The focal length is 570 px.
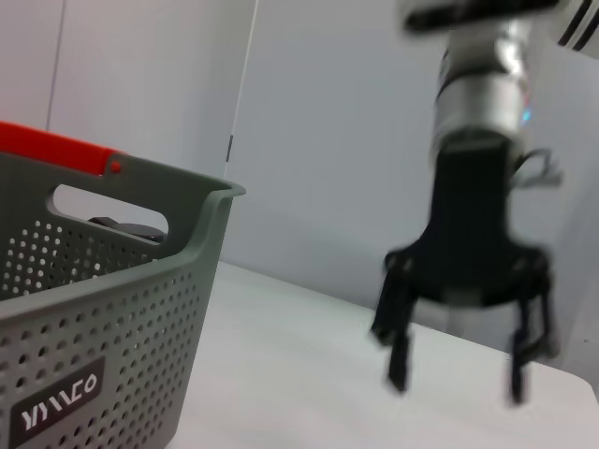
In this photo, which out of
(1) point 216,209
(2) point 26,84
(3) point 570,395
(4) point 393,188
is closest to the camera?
(1) point 216,209

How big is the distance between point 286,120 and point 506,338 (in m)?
0.471

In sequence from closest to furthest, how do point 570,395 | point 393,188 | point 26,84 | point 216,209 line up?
1. point 216,209
2. point 26,84
3. point 570,395
4. point 393,188

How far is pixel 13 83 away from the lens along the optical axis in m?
0.502

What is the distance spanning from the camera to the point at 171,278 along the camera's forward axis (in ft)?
1.070

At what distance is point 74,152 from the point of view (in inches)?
17.88

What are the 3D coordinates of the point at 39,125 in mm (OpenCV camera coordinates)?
(-238, -96, 539)

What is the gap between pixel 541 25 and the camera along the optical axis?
79.3 centimetres

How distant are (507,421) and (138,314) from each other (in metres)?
0.428

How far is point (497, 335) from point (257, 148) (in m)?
0.465

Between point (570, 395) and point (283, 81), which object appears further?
point (283, 81)

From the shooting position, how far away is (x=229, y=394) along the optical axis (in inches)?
19.77

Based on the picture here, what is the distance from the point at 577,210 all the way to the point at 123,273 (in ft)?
2.449

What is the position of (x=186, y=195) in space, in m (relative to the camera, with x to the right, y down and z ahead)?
(-0.080, -0.025, 0.425)

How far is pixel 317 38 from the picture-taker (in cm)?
84.4

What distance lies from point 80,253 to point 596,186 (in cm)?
71.1

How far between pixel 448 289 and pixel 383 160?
50.7 cm

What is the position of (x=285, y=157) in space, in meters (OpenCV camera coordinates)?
(-0.012, -0.109, 0.876)

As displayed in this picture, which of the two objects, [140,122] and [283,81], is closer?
[140,122]

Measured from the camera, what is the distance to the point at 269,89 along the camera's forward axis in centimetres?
87.0

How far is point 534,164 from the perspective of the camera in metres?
0.824

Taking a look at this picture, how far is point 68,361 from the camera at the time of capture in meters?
0.254
